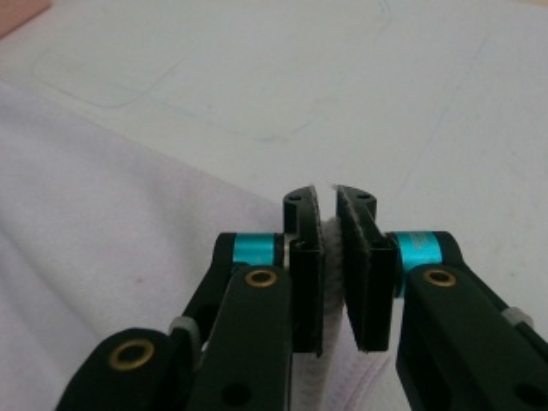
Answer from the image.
Query: Give me the range from the camera to the spot at (315, 279). Report lengths in centimetres. Answer in a sentence.
Result: The distance between the lens and the spot at (315, 279) is 7.8 cm.
Query: Give me the range from the camera to the spot at (530, 194). Report lengths in centimetres. Answer in a sentence.
Result: The distance between the lens and the spot at (530, 194) is 18.4 cm.
Query: Give me the range from the camera to the spot at (23, 108). Report lengths in centimetres. Answer in a sentence.
Result: The distance between the lens and the spot at (23, 108) is 24.3 cm.
Query: Give me the range from the camera to the spot at (519, 29). Report lengths in centimetres. Answer in a sentence.
Result: The distance between the lens and the spot at (519, 29) is 25.1 cm.
